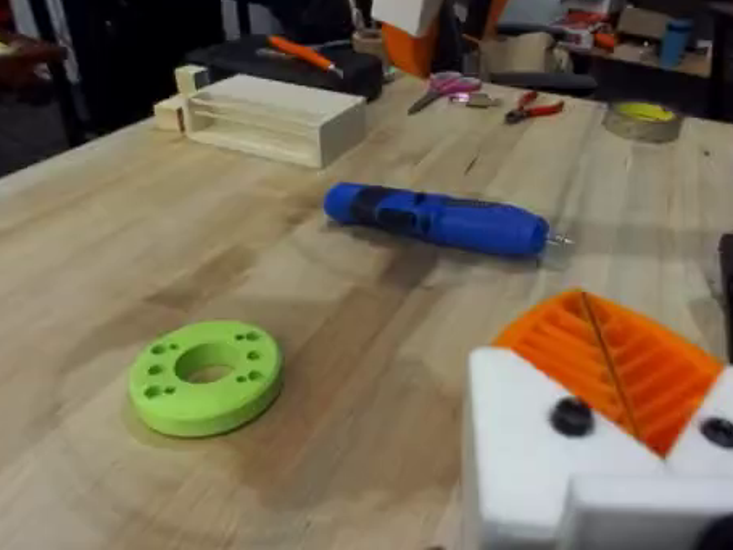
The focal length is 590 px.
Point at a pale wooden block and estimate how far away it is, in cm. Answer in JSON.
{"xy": [290, 123], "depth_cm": 65.7}
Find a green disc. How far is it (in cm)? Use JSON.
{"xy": [205, 378], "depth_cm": 37.6}
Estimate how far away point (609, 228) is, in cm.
59.0
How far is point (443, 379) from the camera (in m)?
0.40
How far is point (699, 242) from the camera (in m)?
0.58
